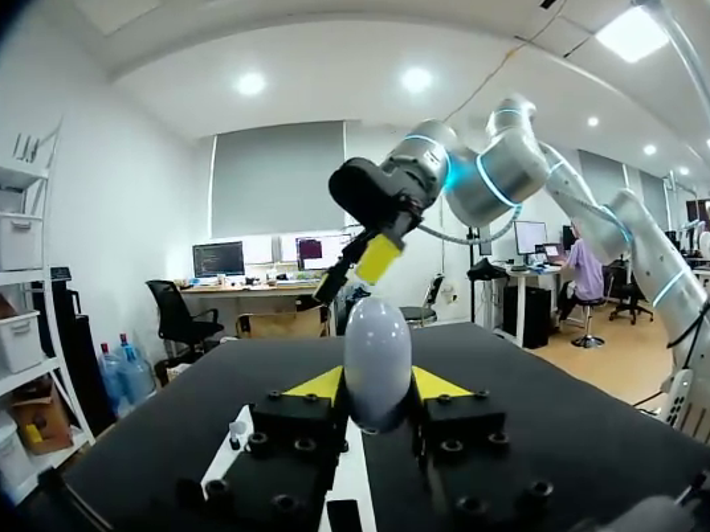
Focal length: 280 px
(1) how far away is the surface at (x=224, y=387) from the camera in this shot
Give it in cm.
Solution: 40.5 centimeters.
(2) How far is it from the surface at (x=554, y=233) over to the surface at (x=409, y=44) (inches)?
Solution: 113.7 inches.
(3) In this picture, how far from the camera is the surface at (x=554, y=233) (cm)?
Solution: 294.5 centimeters.
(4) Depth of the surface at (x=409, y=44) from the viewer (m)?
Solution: 1.545 meters.
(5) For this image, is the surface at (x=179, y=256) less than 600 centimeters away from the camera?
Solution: Yes.
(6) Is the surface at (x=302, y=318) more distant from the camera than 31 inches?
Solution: Yes.
